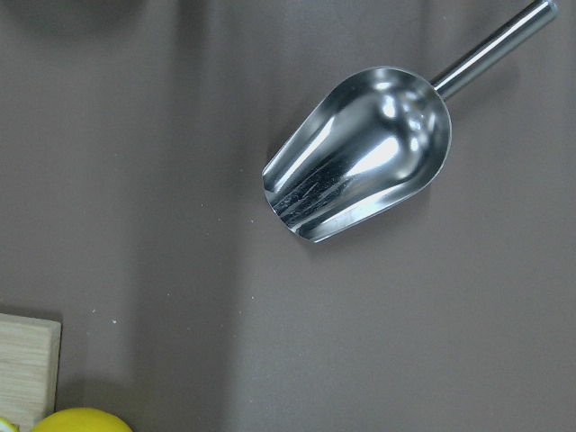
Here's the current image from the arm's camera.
### what depth is the metal scoop seen at x=360, y=153 at
Give it in cm.
About 31.7 centimetres

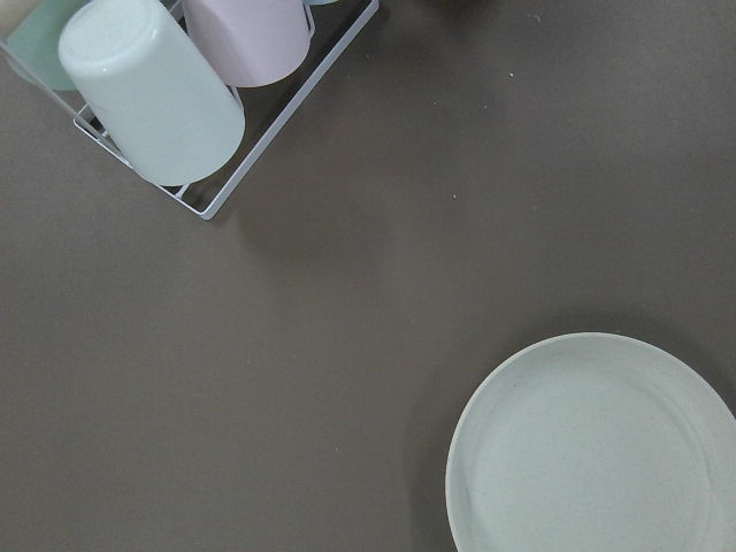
### what depth is the plate seen at x=599, y=454 at
Give it in cm.
About 36.2 centimetres

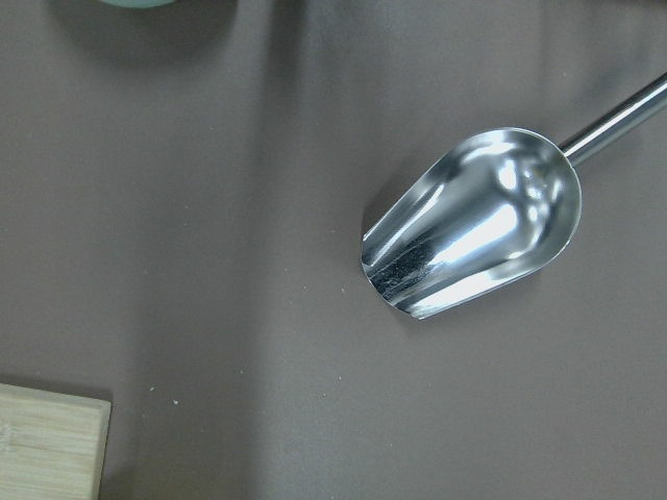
### what depth is point x=311, y=188 at
Give it in cm.
About 34.6 centimetres

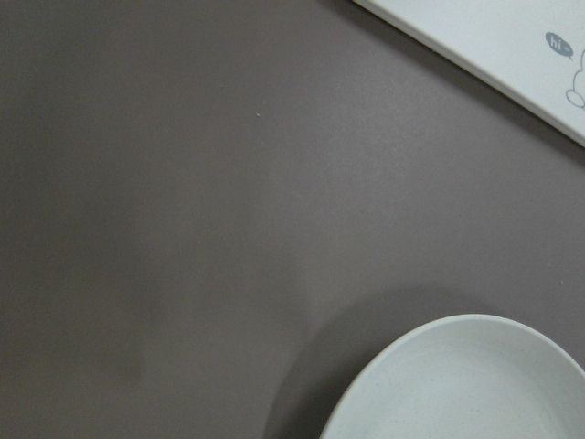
### what depth is point x=189, y=165 at
Give it in cm.
About 21.7 centimetres

